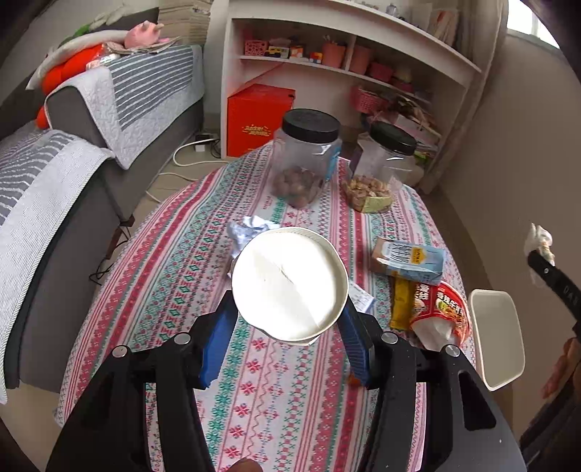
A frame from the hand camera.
### Applying a synthetic depth-of-field filter focused right near the lens, which would lose less detail, the crumpled wrapper or the white paper cup located at (288, 280)?
The white paper cup.

### Suppose the image is rotated so its right edge becomes the top edge. Would the crumpled wrapper be above or below the red noodle cup located at (441, 316)?
Below.

### Coming at the red noodle cup located at (441, 316) from the side opposite the crumpled wrapper: is that the left or right in the camera image?
Right.

### Pushing the yellow packet located at (401, 305) leftward: does that bring it nearer the image centre?
Yes.

### If the image were rotated by two quarter turns, would the milk carton located at (410, 260) sit on the left or right?
Left.

### Drawing a vertical divider line midway between the yellow packet located at (401, 305) and the white paper cup located at (288, 280), which side of it is the yellow packet located at (401, 305) on, right or left?
Right.

